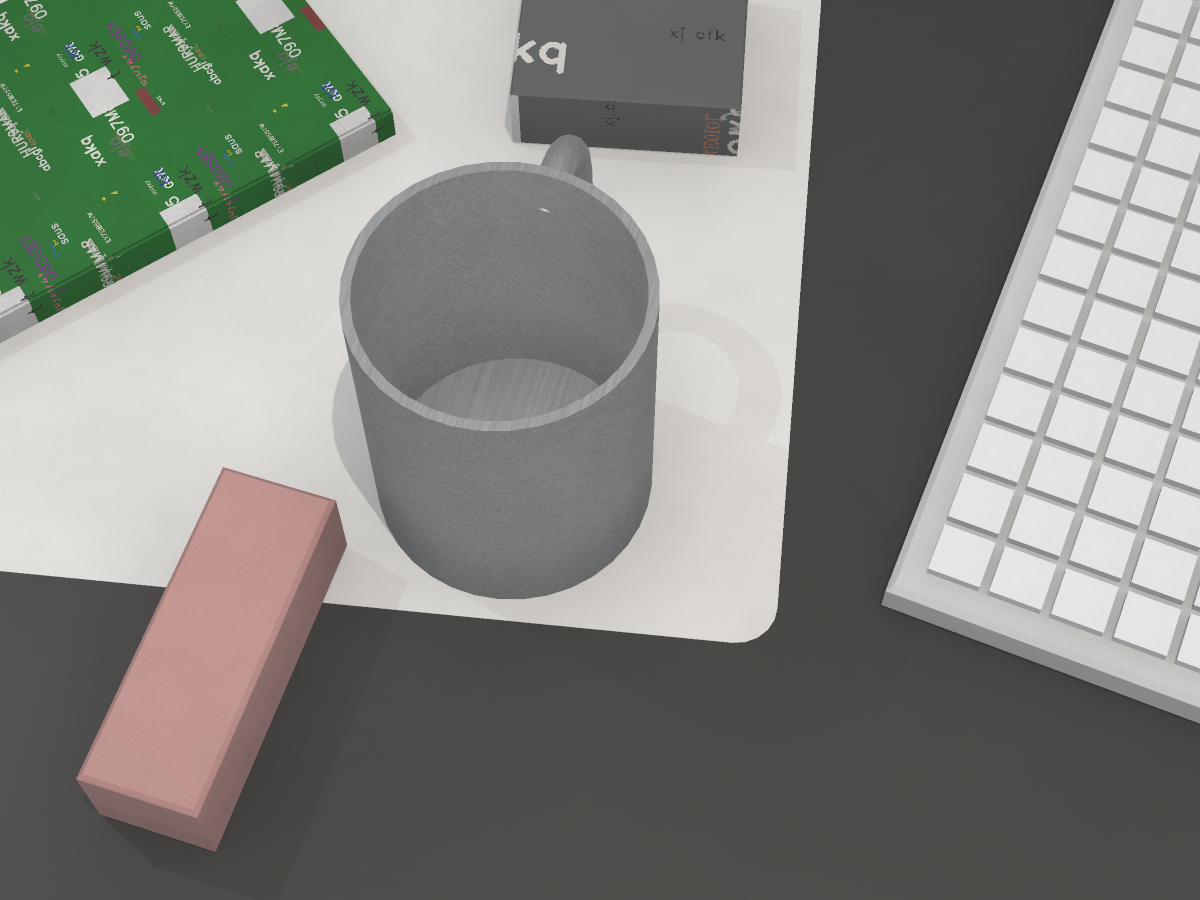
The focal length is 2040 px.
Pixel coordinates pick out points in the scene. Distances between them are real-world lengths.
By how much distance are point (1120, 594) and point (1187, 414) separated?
0.216 feet

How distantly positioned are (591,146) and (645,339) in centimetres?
17.7

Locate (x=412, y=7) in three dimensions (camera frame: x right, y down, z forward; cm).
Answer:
(-6.7, -15.9, 73.3)

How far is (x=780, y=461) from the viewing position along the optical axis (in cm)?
64.4

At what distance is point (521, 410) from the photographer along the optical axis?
64.8 centimetres

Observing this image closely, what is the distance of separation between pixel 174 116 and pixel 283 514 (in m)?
0.171

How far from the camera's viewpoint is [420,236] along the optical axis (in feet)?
1.913

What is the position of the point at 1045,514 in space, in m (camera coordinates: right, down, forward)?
(0.135, 0.019, 0.616)

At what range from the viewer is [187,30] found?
71.1 cm

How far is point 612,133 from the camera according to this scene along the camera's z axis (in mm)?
695

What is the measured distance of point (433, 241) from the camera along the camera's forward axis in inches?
23.19

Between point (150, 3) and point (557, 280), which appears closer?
point (557, 280)

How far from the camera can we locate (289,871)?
0.581 metres

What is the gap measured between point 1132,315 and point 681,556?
165 millimetres

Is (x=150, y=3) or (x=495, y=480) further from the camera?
(x=150, y=3)

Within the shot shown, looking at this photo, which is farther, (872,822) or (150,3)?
(150,3)

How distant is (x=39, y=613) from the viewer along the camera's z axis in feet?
2.033

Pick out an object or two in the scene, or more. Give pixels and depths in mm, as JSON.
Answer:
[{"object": "mug", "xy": [506, 342], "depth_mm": 649}]
